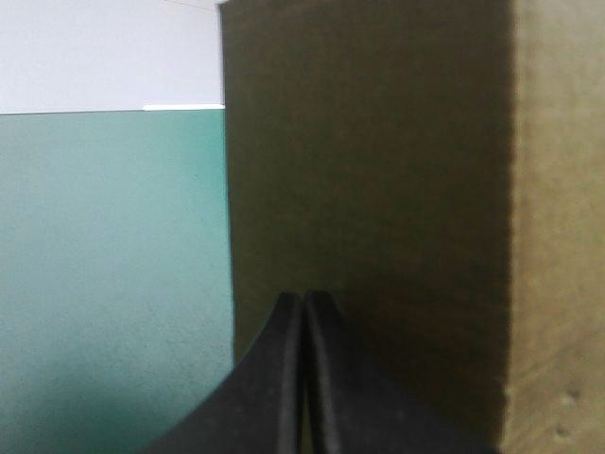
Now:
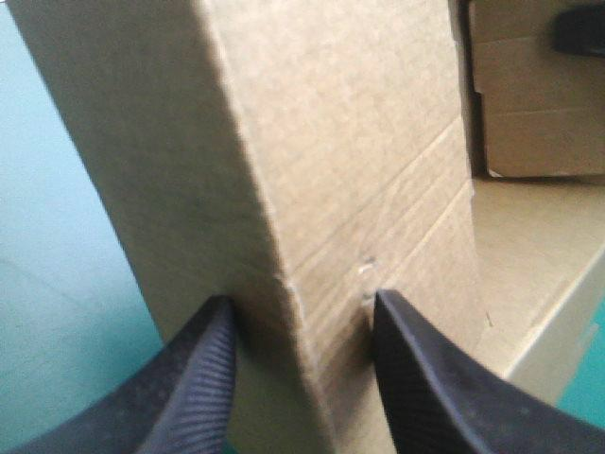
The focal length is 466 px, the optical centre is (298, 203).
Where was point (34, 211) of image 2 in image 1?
out of view
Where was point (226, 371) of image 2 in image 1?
on the gripper
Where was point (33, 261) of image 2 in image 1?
out of view
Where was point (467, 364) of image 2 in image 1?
on the gripper
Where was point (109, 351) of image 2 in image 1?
out of view
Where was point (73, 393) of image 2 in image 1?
out of view
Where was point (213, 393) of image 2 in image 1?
on the gripper
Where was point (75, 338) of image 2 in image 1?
out of view
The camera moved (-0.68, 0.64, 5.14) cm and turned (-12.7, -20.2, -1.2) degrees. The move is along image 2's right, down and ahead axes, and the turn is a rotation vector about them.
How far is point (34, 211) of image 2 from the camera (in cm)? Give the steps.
In image 1: out of view, so can't triangulate
Depth ≈ 38.5 cm
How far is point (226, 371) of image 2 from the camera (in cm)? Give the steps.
In image 1: it moves with the camera, so can't triangulate
Depth ≈ 10.5 cm
